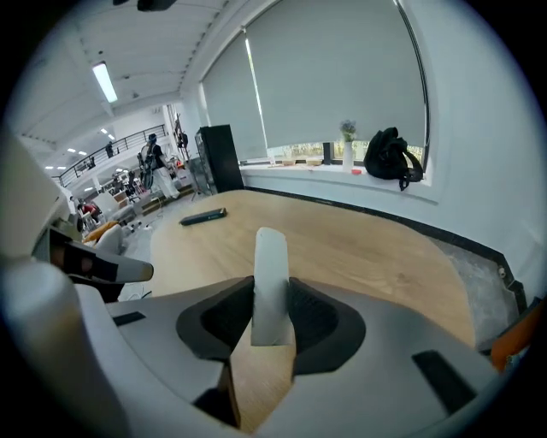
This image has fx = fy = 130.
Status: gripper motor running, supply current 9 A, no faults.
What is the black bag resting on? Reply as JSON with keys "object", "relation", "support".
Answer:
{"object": "black bag", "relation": "on", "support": "windowsill"}
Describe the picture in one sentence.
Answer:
A gripper holds a white object over a light wooden table in a bright room, with a large window and a black bag nearby.
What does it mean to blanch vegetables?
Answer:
Boil briefly, then chill in ice water
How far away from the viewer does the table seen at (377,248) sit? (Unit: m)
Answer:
0.20
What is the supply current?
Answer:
9 A
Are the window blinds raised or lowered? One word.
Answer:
Lowered
